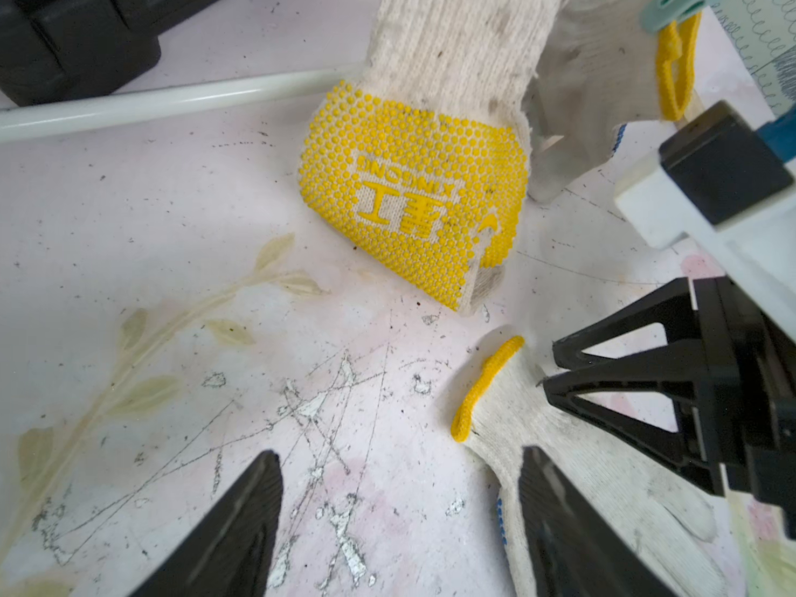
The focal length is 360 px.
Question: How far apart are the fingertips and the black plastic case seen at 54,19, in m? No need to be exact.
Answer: 0.21 m

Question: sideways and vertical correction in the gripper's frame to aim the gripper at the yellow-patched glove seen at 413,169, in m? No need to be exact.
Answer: right: 0.01 m, up: 0.05 m

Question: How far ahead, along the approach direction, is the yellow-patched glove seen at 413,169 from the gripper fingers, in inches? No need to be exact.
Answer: 4 in

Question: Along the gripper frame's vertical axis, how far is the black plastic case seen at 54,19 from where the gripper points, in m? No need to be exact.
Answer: up: 0.11 m

